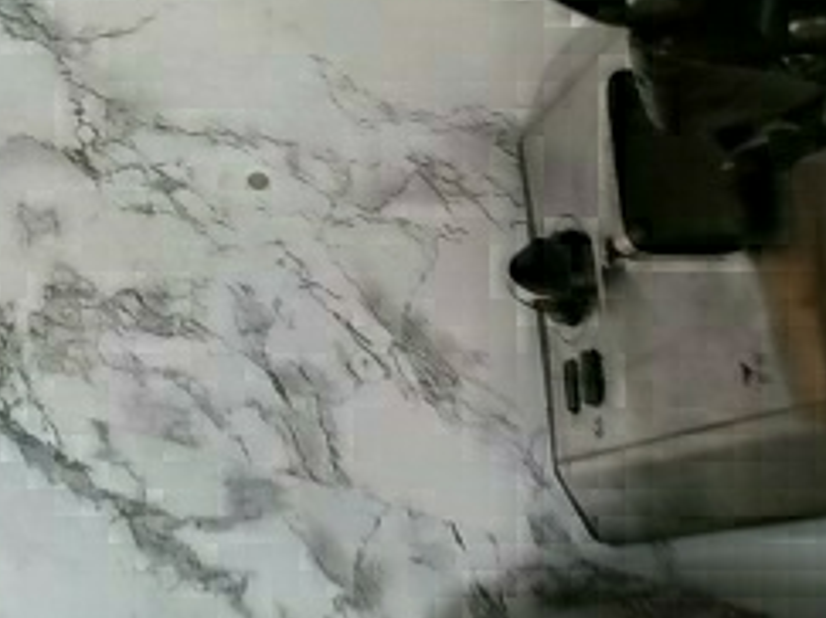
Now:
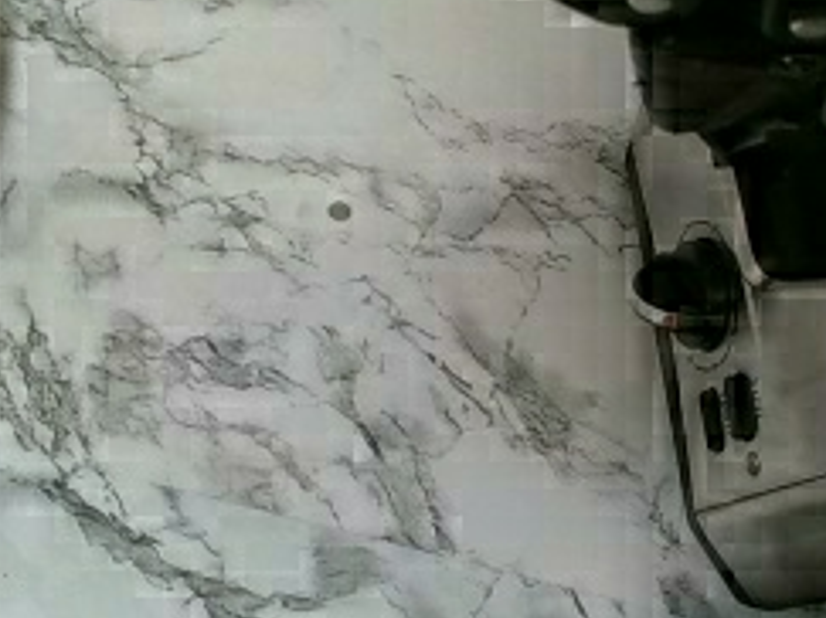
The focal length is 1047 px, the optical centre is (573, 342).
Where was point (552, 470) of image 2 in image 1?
[440, 419]
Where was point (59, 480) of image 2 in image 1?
[3, 411]
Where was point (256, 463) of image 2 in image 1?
[177, 403]
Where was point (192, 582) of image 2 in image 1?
[117, 503]
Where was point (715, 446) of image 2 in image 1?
[572, 408]
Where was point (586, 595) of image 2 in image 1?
[463, 527]
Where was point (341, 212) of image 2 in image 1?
[259, 181]
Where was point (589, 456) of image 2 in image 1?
[474, 408]
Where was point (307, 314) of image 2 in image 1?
[226, 272]
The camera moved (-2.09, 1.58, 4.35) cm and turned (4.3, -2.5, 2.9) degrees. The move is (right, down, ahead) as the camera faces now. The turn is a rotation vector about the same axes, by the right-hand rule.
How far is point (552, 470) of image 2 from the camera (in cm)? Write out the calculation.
Match in image 1: (440, 419)
Lens distortion: small
Without the rotation = (440, 419) rotated by (-4.3, 2.5, -2.9) degrees = (491, 504)
Parallax in x = 491 - 552 = -61 px
Pixels from centre = 491 - 573 = -82 px
Depth = (focal length × move right - pixels from centre × move ahead) / parallax = (1047 × (-2.09) - (-82) × 4.35) / (-61) = (-2188.23 - (-356.7)) / (-61) = -1831.53 / (-61) = 30.0 cm
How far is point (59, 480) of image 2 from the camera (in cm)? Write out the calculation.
Match in image 1: (3, 411)
Lens distortion: small
Without the rotation = (3, 411) rotated by (-4.3, 2.5, -2.9) degrees = (62, 515)
Parallax in y = 515 - 480 = 35 px
Pixels from centre = 515 - 342 = 173 px
Depth = (focal length × move down - pixels from centre × move ahead) / parallax = (1047 × 1.58 - 173 × 4.35) / 35 = (1654.26 - 752.55) / 35 = 901.71 / 35 = 25.8 cm
